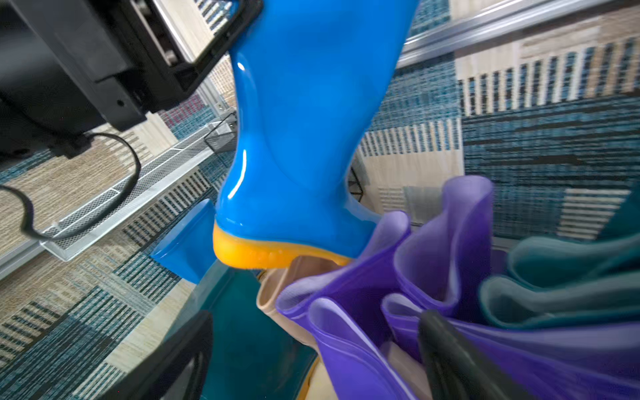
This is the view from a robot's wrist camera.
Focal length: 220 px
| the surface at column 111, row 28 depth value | 97 millimeters. |
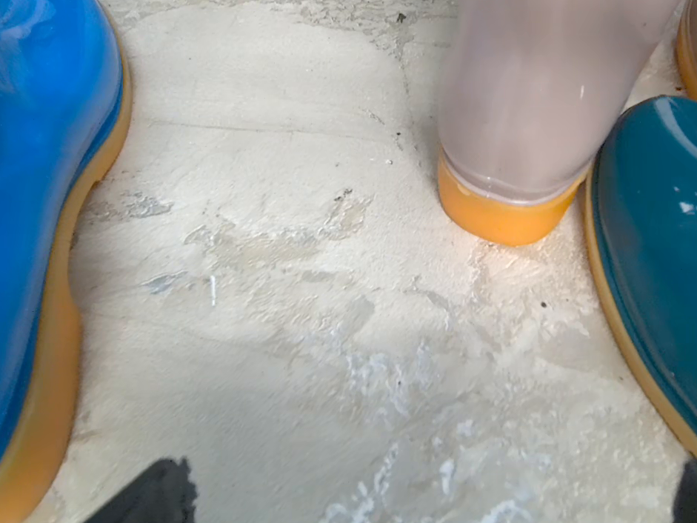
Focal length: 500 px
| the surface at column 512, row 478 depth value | 158 millimeters. |
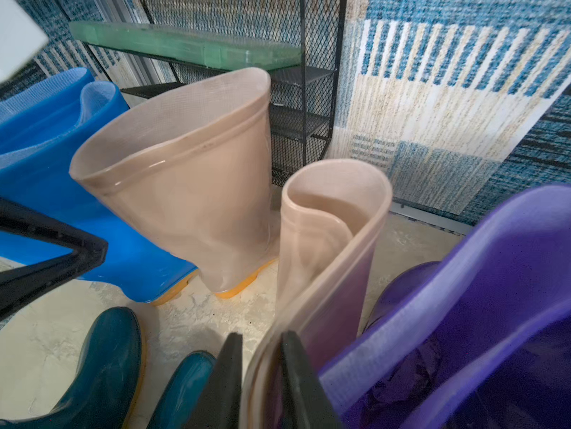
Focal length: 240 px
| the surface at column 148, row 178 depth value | 169 millimeters. |
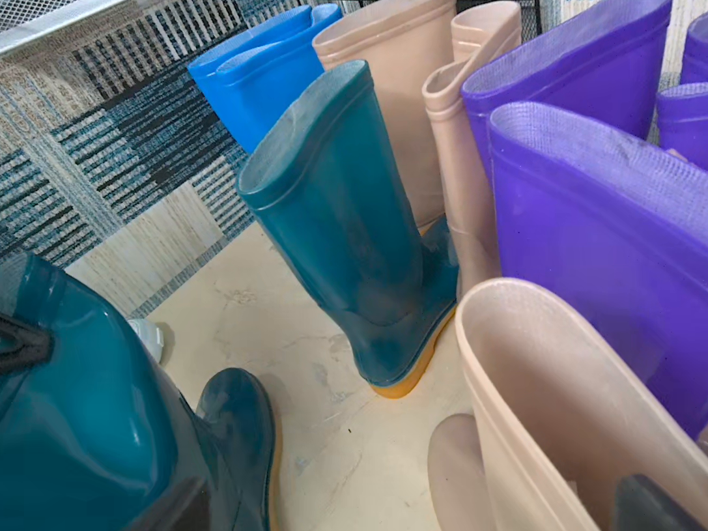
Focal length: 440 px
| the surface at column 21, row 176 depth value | 601 millimeters. |
